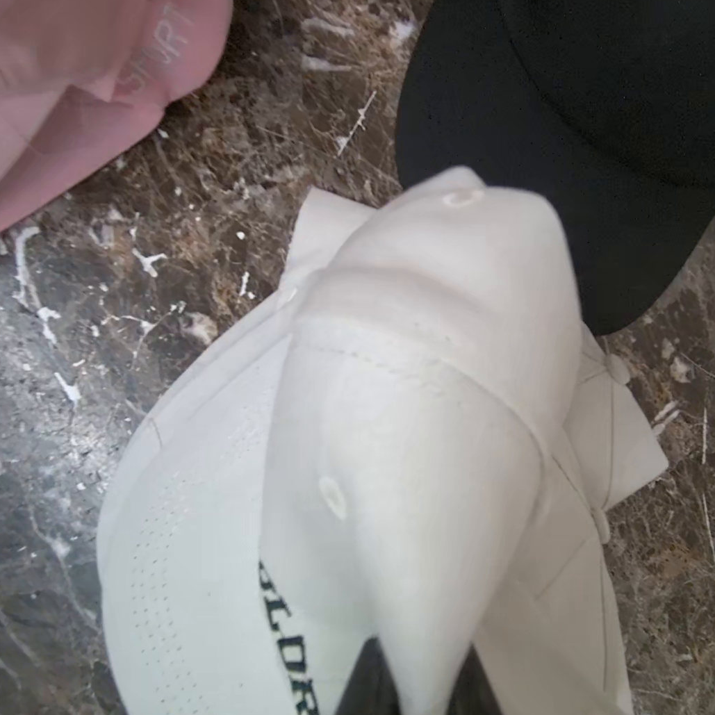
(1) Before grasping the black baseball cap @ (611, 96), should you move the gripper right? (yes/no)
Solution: Yes.
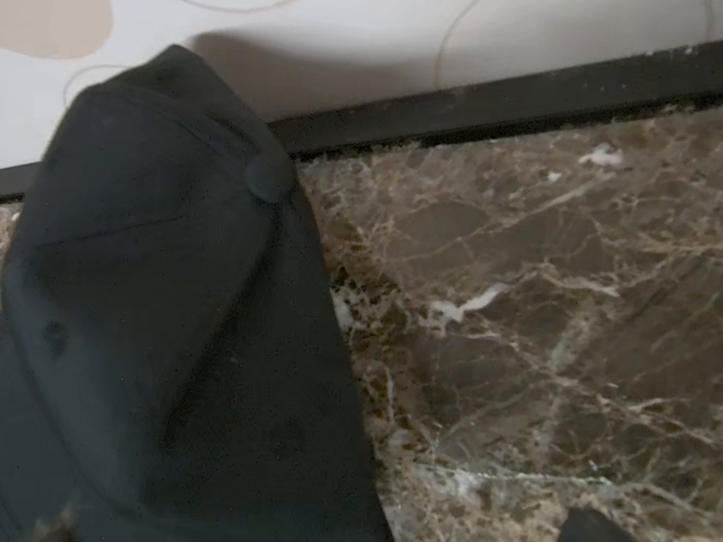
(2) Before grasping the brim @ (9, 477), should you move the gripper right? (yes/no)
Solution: No.
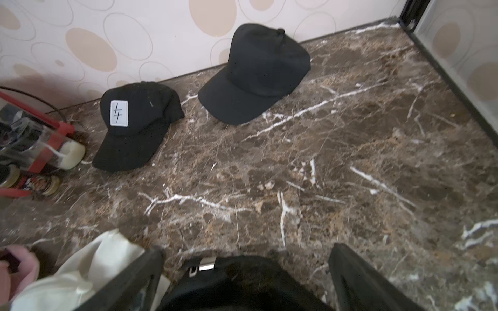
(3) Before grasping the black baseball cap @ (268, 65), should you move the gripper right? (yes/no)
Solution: Yes.
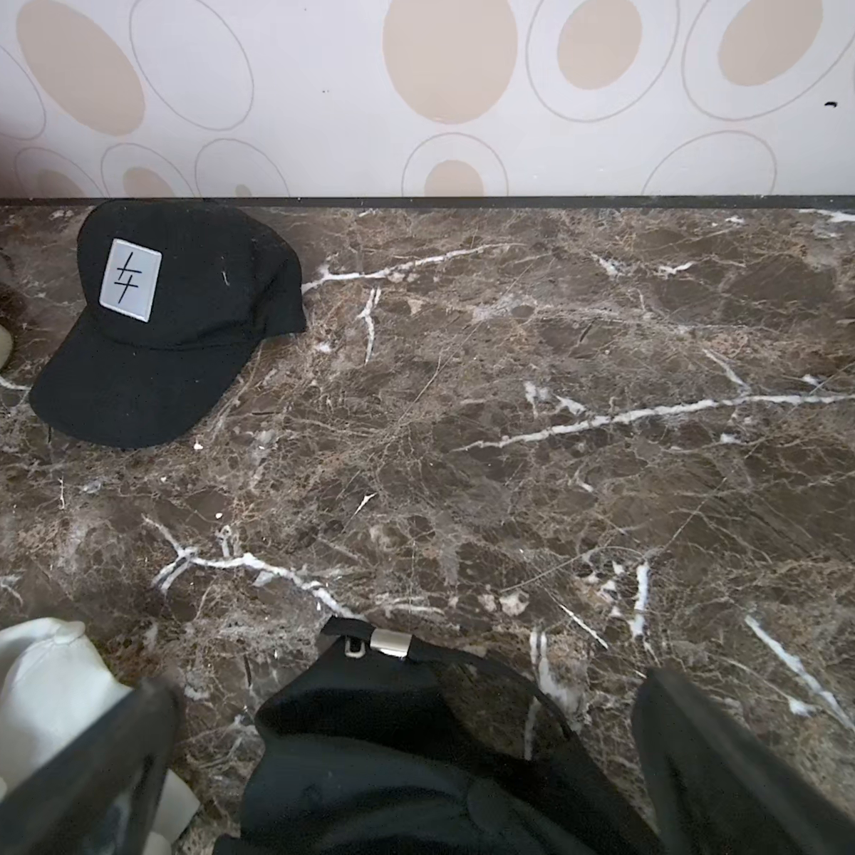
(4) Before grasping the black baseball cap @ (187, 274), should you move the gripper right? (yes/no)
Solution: No.
